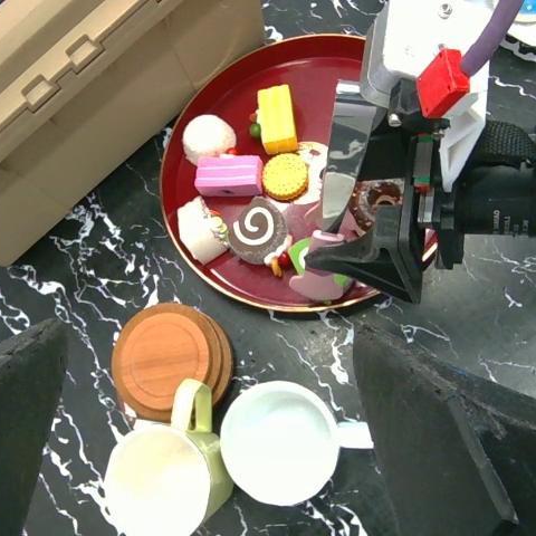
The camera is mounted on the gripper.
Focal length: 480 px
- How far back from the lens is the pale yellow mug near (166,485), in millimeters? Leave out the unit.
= 351
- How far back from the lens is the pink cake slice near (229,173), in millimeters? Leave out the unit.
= 490
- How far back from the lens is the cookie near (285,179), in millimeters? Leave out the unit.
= 489
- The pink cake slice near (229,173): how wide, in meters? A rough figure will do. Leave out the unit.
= 0.04
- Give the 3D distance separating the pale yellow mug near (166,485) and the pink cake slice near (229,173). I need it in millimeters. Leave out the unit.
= 295
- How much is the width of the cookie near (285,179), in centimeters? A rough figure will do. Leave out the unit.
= 5
